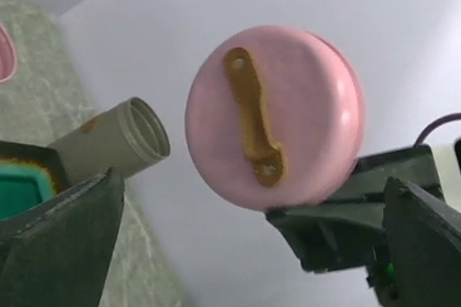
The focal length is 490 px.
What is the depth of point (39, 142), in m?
0.737
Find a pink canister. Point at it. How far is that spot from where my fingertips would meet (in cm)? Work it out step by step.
Where the fingertips would meet: pixel (251, 184), depth: about 14.9 cm
Pink canister: pixel (274, 125), depth: about 26.6 cm
Forward = object depth - fingertip depth = 26.6 - 14.9 = 11.7 cm
Right of the fingertips: about 0.8 cm
Down from the fingertips: about -1.8 cm
Total distance = sqrt(forward^2 + right^2 + down^2) = sqrt(11.7^2 + 0.8^2 + (-1.8)^2) = 11.9 cm
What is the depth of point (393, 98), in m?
0.900
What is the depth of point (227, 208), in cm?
95.7
